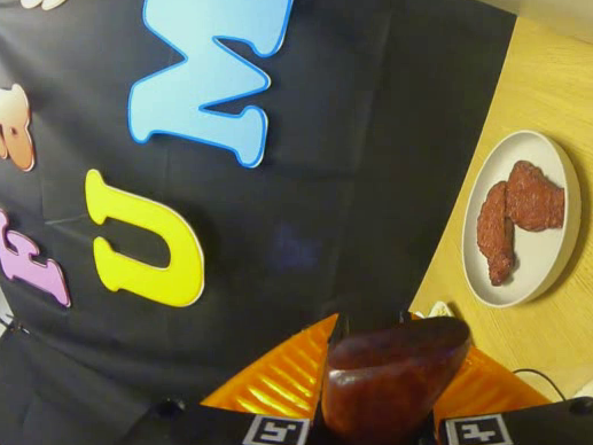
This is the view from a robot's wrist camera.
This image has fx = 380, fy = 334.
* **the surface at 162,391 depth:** 89.0 centimetres.
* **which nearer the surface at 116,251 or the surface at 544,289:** The surface at 544,289.
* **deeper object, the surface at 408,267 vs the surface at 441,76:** The surface at 408,267.
